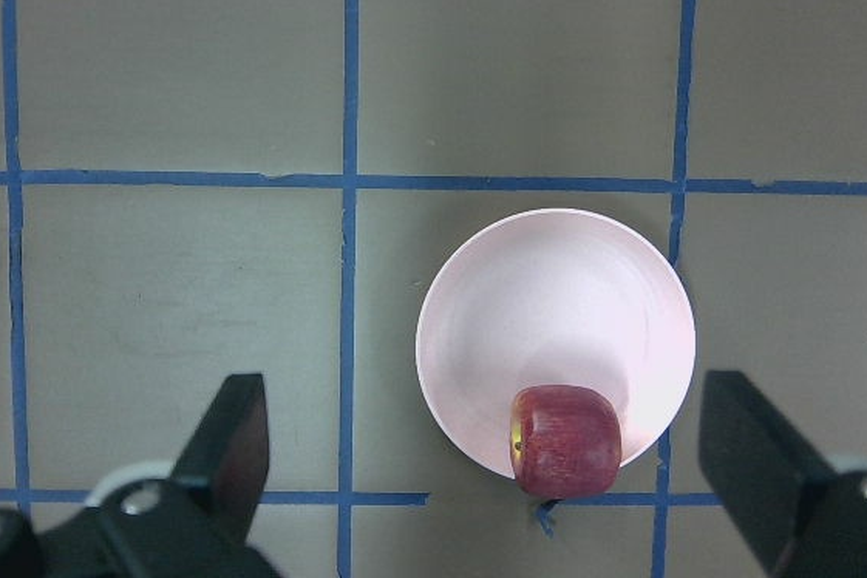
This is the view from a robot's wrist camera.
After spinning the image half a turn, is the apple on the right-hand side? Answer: No
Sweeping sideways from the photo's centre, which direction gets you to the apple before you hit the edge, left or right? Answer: Right
